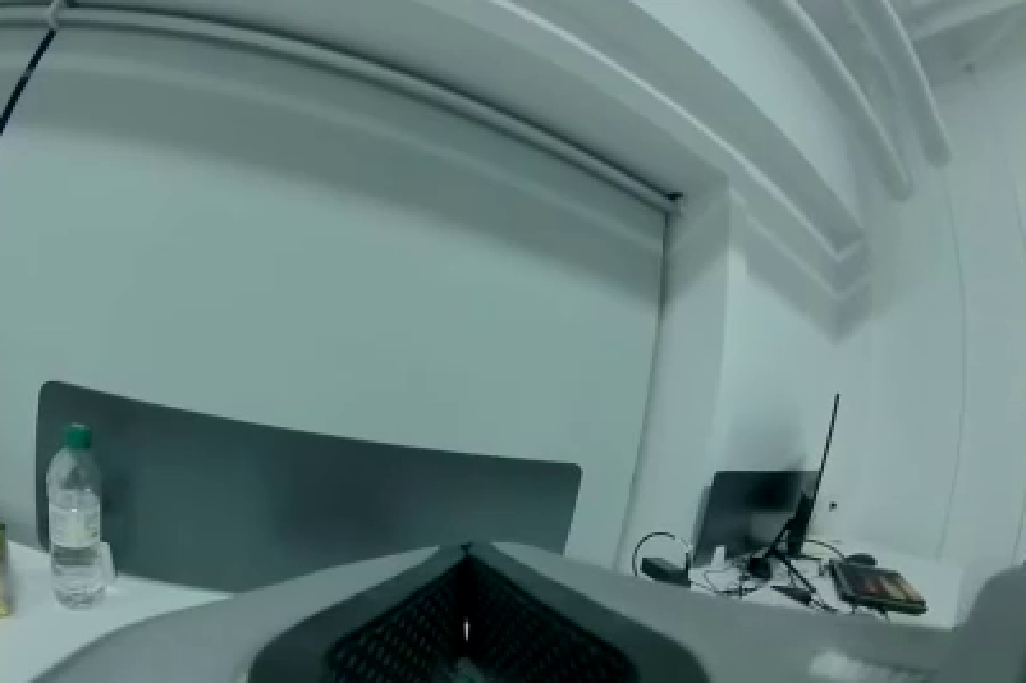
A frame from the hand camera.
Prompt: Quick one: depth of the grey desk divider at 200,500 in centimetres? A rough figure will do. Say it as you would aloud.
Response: Forty-three centimetres.

